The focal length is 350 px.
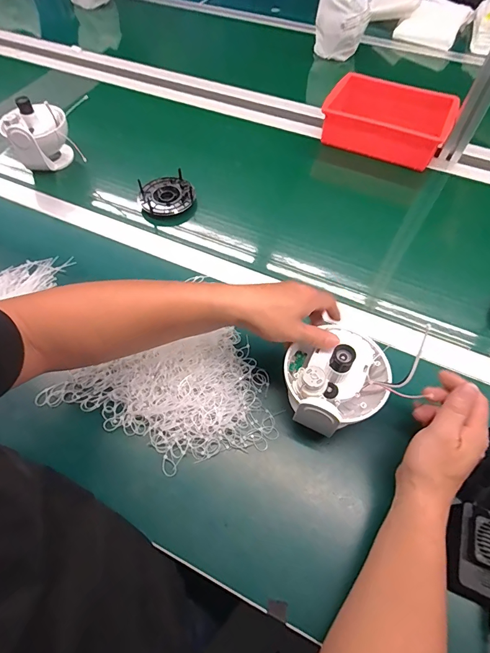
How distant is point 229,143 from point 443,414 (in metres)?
0.729

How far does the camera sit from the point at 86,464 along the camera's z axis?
0.421 meters

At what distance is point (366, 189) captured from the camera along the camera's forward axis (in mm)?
805

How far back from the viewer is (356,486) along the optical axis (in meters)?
0.401

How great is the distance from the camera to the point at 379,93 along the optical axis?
0.749 meters

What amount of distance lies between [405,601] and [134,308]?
1.137 feet

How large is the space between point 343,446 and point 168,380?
22.8 centimetres

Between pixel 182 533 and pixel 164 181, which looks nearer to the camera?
pixel 182 533

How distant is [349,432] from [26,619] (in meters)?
0.342

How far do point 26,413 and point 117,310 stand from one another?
220 millimetres

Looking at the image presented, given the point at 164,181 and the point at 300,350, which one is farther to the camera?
the point at 164,181

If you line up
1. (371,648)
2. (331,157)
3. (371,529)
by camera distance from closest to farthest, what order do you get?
(371,648), (371,529), (331,157)

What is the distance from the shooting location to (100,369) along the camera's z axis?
46.9 cm

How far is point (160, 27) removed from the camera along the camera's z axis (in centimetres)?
120.3

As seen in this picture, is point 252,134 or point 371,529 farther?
point 252,134

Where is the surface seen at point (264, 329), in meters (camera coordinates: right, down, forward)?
(0.021, 0.004, 0.376)

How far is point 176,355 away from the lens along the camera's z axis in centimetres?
45.4

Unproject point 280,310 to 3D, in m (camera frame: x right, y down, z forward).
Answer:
(0.038, -0.017, 0.372)

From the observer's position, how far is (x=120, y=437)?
16.94 inches

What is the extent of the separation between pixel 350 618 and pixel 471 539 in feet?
0.455

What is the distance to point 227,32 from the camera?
1.213 meters

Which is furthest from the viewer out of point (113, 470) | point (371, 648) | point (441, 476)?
point (113, 470)

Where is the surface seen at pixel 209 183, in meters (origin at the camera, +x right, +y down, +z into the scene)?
(-0.086, -0.349, 0.861)
